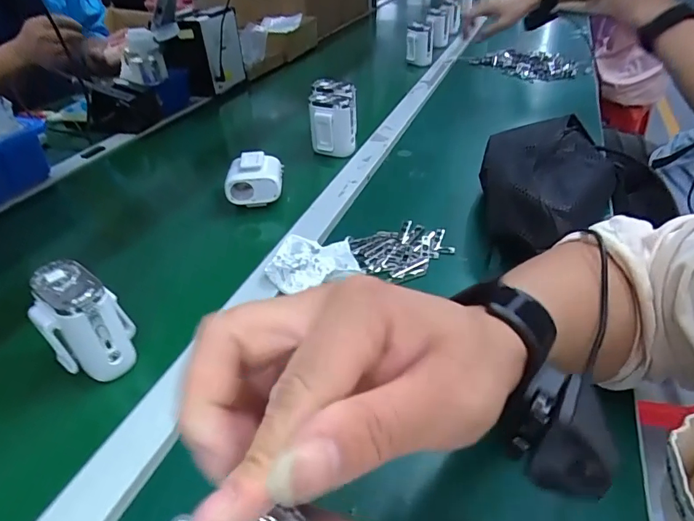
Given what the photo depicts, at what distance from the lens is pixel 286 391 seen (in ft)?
0.44

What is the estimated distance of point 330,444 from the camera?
121 millimetres

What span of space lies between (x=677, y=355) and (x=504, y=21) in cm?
89.0

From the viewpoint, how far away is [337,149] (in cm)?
69.0

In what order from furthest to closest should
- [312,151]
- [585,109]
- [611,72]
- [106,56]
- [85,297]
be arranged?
[611,72], [106,56], [585,109], [312,151], [85,297]

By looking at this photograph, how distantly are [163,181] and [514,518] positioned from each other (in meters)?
0.92

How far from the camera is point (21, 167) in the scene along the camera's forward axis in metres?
0.63

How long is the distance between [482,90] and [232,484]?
1.02 m

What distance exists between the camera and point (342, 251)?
0.45 m

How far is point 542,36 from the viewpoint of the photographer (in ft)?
3.70

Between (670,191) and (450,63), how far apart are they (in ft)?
1.78

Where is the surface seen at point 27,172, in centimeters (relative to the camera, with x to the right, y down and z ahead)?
(-45.3, -12.5, 64.1)

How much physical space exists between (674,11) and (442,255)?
403 mm

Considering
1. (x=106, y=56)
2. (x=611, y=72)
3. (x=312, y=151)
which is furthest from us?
(x=611, y=72)

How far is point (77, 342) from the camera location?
342 mm

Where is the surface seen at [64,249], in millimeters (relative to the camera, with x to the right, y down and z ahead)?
(-474, -19, 755)

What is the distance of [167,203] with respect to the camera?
3.294ft

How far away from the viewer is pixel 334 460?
0.12m

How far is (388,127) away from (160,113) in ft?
1.49

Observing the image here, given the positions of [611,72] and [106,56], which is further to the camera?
[611,72]

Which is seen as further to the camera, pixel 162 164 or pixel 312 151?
pixel 162 164

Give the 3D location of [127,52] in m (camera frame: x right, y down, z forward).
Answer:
(-0.399, -0.377, 0.823)
